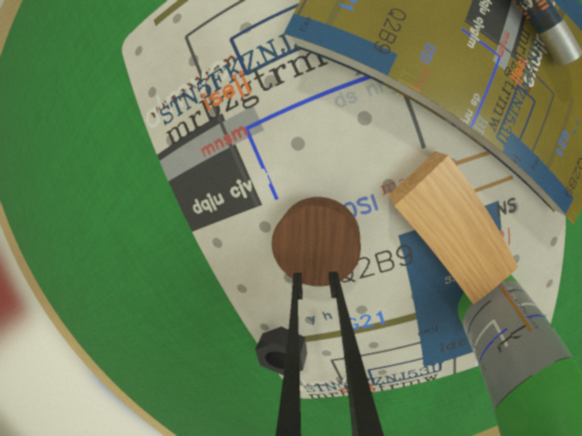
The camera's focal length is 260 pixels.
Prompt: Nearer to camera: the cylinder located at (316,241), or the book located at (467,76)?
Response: The book

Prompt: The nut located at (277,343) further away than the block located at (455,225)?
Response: Yes

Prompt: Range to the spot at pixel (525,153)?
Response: 9.4 cm

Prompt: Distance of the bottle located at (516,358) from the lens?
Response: 8.0 cm

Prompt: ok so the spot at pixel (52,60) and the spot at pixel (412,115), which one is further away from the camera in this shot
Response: The spot at pixel (52,60)

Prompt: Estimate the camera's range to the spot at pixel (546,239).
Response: 12.3 cm

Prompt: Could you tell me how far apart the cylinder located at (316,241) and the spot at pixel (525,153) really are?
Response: 13.1 cm

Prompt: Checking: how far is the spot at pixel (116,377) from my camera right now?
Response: 39.0 cm

